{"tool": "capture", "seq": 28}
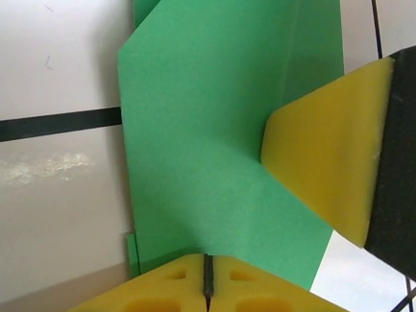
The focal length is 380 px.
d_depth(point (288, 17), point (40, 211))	40 millimetres
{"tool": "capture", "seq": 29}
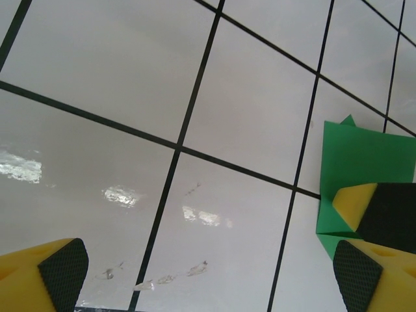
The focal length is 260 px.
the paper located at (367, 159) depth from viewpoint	240 millimetres
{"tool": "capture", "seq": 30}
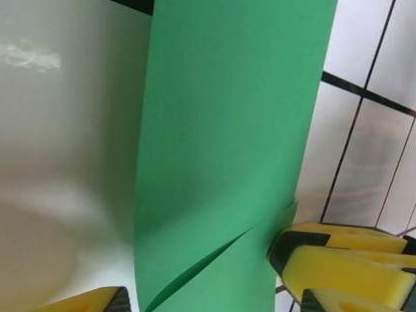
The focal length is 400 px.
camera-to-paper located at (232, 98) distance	113 millimetres
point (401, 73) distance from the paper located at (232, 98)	149 millimetres
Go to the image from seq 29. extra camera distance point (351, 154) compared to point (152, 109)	75 millimetres
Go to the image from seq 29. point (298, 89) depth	207 millimetres
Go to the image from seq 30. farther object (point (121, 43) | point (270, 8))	point (270, 8)
